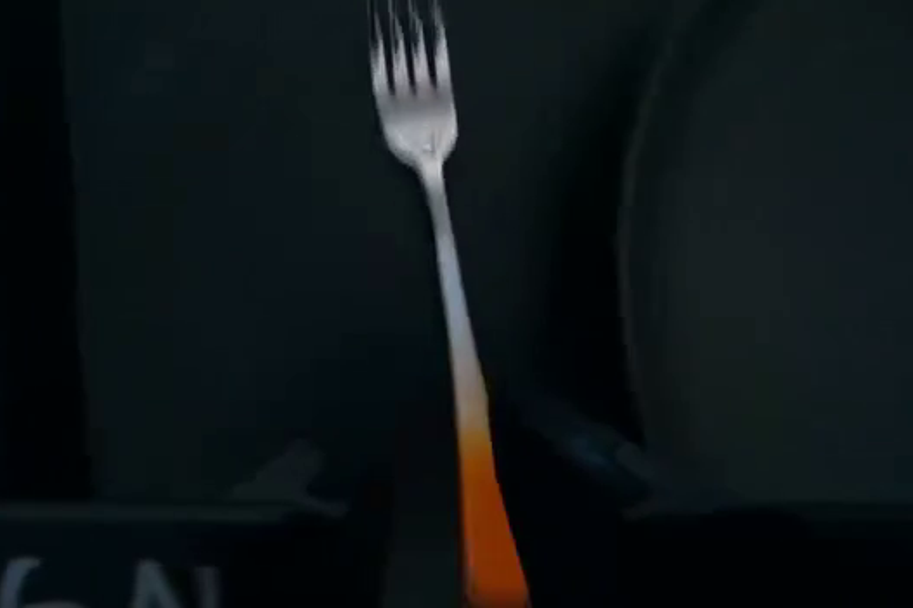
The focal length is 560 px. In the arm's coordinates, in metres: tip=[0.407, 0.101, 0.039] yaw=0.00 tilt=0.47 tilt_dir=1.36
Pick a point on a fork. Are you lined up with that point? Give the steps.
Fork: pixel (451, 300)
Going straight down, the gripper lands at: (420, 389)
Gap right in the picture ≈ 0.009 m
Gap up in the picture ≈ 0.024 m
Picture right, in the arm's axes = (cos(yaw), sin(yaw)) = (cos(0.00), sin(0.00)) = (1.000, 0.000)
Picture up, in the arm's axes = (-sin(yaw), cos(yaw)) = (0.000, 1.000)
Move = gap right × picture right + gap up × picture up = 0.009 × (1.000, 0.000) + 0.024 × (0.000, 1.000) = (0.009, 0.024) m
Goal = tip + move = (0.407, 0.101) + (0.009, 0.024) = (0.416, 0.125) m
Distance to move = √(0.009² + 0.024²) = 0.026 m
Lined up (within 0.02 m)? 0.026 ≥ 0.02, so no
